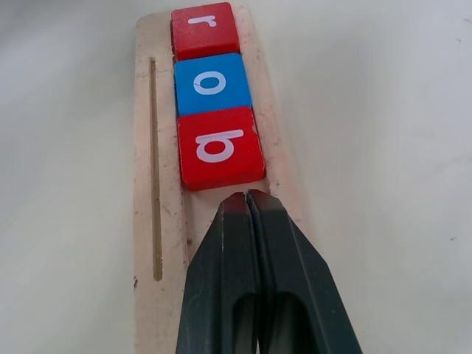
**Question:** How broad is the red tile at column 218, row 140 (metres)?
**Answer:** 0.029 metres

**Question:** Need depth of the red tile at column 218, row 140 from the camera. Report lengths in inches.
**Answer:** 4.3 inches

